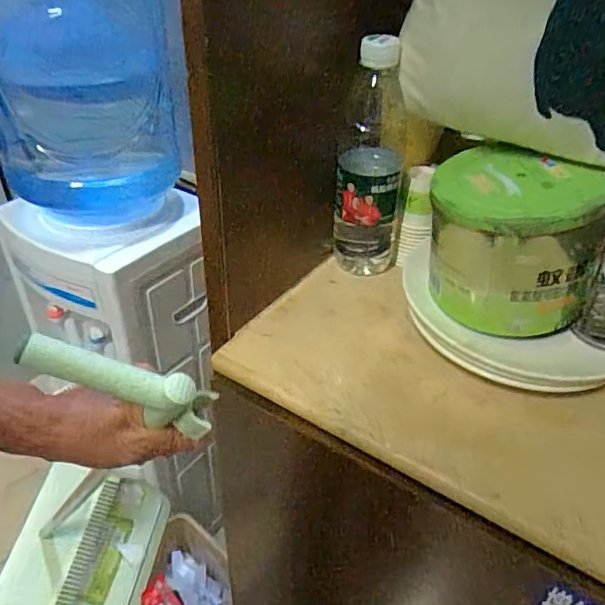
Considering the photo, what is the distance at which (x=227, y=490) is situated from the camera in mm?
1112

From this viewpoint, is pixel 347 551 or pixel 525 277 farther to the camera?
pixel 347 551

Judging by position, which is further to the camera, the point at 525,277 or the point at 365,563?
the point at 365,563

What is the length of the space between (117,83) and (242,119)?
14.46 inches

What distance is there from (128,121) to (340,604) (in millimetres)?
977

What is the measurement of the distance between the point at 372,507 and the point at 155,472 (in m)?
0.433

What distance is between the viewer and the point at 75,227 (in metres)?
0.788

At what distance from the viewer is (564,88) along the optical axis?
0.377 m

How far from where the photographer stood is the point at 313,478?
1.093 m

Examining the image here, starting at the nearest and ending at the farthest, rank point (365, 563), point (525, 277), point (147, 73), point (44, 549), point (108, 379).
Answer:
point (108, 379), point (525, 277), point (147, 73), point (44, 549), point (365, 563)

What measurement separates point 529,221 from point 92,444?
0.353 metres

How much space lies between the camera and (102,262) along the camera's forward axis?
2.446 ft

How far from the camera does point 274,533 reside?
1.103 m

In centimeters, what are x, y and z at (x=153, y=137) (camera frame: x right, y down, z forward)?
(-23.4, -26.0, 84.1)

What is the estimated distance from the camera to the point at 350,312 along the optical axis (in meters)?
0.515

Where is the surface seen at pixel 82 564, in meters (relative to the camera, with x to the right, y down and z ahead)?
(-0.380, 0.453, 0.927)

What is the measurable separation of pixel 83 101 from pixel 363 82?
1.696 ft

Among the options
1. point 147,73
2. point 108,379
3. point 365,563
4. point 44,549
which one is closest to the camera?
point 108,379

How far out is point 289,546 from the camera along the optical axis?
3.599 ft

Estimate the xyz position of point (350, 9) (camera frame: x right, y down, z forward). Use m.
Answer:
(0.033, -0.201, 0.367)

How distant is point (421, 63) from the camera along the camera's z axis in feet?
1.395

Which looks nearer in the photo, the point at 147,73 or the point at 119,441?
the point at 119,441

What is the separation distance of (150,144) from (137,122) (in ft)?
0.135
